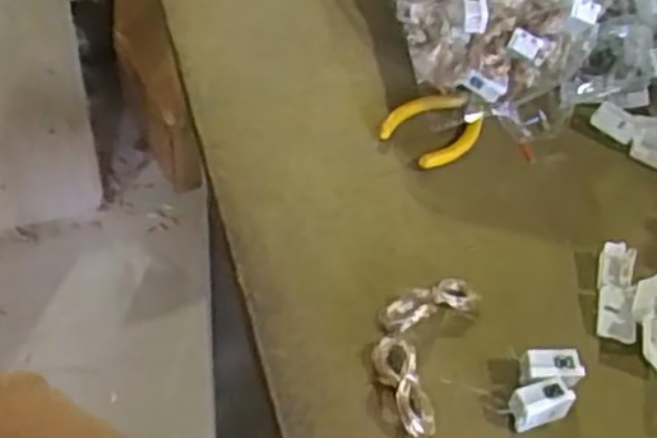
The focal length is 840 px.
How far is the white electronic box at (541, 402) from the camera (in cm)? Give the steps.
Edges: (507, 414), (574, 391)
Physical size ~ 3.3 cm
Size in the image = sqrt((574 - 507)**2 + (414 - 391)**2) = 71 px
Depth = focal length * physical size / size in the image = 840 * 3.3 / 71 = 39.0 cm
